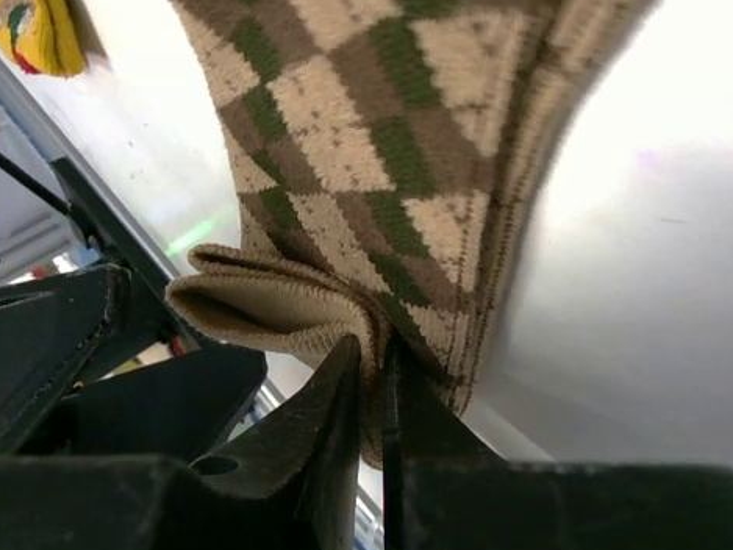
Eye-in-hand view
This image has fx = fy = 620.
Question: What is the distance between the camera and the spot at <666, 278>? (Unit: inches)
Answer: 3.1 in

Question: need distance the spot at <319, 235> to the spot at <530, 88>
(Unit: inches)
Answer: 2.6 in

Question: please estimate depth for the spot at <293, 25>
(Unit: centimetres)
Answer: 9.7 cm

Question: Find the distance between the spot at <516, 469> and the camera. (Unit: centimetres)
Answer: 3.4 cm

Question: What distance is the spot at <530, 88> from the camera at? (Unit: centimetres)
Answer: 7.4 cm

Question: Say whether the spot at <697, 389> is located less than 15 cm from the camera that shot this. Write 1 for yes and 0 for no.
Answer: 1

